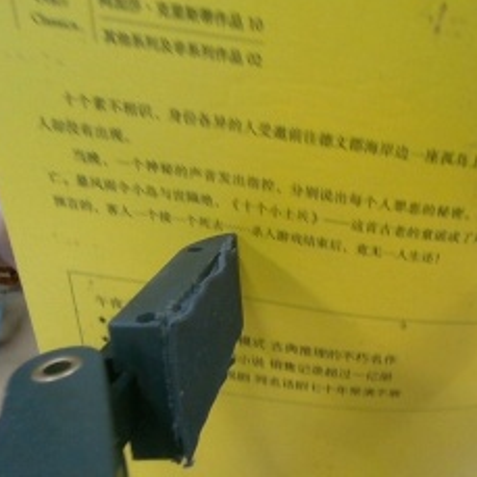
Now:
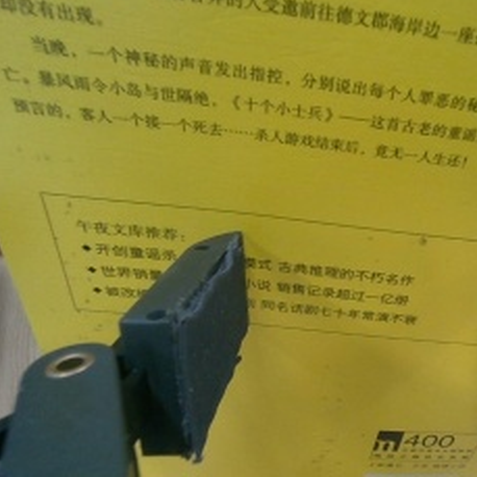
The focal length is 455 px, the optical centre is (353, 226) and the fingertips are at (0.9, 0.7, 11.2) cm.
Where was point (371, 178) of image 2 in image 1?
[353, 272]
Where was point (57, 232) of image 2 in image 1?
[79, 305]
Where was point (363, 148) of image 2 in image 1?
[345, 247]
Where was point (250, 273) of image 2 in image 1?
[246, 349]
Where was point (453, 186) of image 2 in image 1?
[428, 279]
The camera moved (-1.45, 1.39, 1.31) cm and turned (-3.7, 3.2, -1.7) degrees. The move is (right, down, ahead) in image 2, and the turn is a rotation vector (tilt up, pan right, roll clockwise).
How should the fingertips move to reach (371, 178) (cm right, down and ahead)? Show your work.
In image 1: (353, 272)
Lens distortion: small
Without the rotation = (353, 272) rotated by (3.7, -3.2, 1.7) degrees = (327, 242)
Parallax in y = 242 - 178 = 64 px
Pixels from centre = 242 - 226 = 16 px
Depth = (focal length · move down - pixels from centre · move ahead) / parallax = (455 · 1.39 - 16 · 1.31) / 64 = (632.45 - 20.96) / 64 = 611.49 / 64 = 9.6 cm
Right of the camera = (x - centre x) · depth / focal length = (371 - 353) · 9.6 / 455 = 0.4 cm
Down from the camera = (y - centre y) · depth / focal length = (178 - 226) · 9.6 / 455 = -1.0 cm
Offset = (right, down, depth) - fingertips = (0.4, -1.0, 9.6) - (0.9, 0.7, 11.2) = (-0.5, -1.7, -1.6) cm
Between the fingers? no
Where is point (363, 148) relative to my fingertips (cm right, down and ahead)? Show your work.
In image 1: (345, 247)
Lens distortion: small
Without the rotation = (345, 247) rotated by (3.7, -3.2, 1.7) degrees = (319, 217)
Parallax in y = 217 - 148 = 69 px
Pixels from centre = 217 - 226 = -9 px
Depth = (focal length · move down - pixels from centre · move ahead) / parallax = (455 · 1.39 - (-9) · 1.31) / 69 = (632.45 - (-11.79)) / 69 = 644.24 / 69 = 9.3 cm
Right of the camera = (x - centre x) · depth / focal length = (363 - 353) · 9.3 / 455 = 0.2 cm
Down from the camera = (y - centre y) · depth / focal length = (148 - 226) · 9.3 / 455 = -1.6 cm
Offset = (right, down, depth) - fingertips = (0.2, -1.6, 9.3) - (0.9, 0.7, 11.2) = (-0.7, -2.3, -1.9) cm
Between the fingers? no
